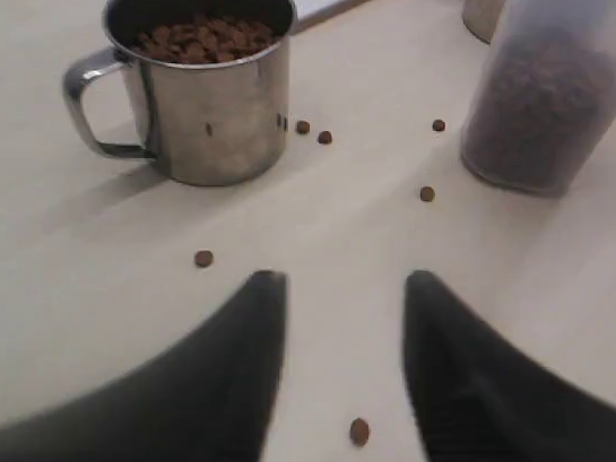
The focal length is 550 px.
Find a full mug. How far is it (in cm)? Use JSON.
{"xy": [204, 71], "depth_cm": 22.4}
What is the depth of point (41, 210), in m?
0.259
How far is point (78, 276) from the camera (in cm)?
23.8
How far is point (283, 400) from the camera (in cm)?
6.8
